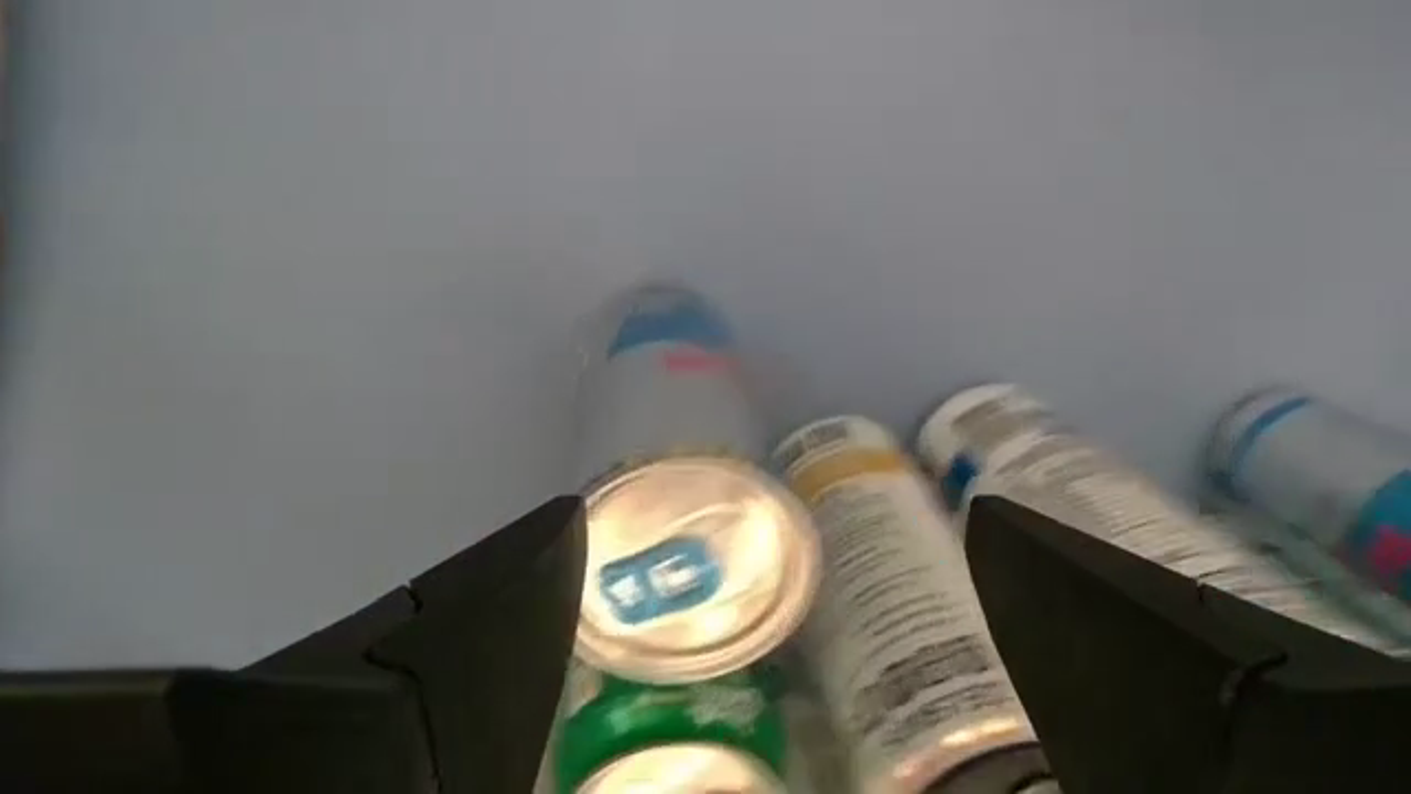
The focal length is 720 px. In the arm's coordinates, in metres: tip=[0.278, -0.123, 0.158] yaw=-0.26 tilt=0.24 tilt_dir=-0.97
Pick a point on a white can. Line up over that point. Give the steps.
White can: pixel (1030, 464)
Where the gripper would land: (658, 239)
Error right in the image ≈ 0.105 m
Error up in the image ≈ -0.055 m
Image right, in the arm's axes = (cos(yaw), sin(yaw)) = (cos(-0.26), sin(-0.26)) = (0.966, -0.257)
Image up, in the arm's axes = (-sin(yaw), cos(yaw)) = (0.257, 0.966)
Move = error right × image right + error up × image up = 0.105 × (0.966, -0.257) + (-0.055) × (0.257, 0.966) = (0.087, -0.080) m
New position = tip + move = (0.278, -0.123) + (0.087, -0.080) = (0.365, -0.203) m
Distance to move = √(0.087² + (-0.080)²) = 0.118 m
Lined up already (within 0.02 m)? 0.118 ≥ 0.02, so no
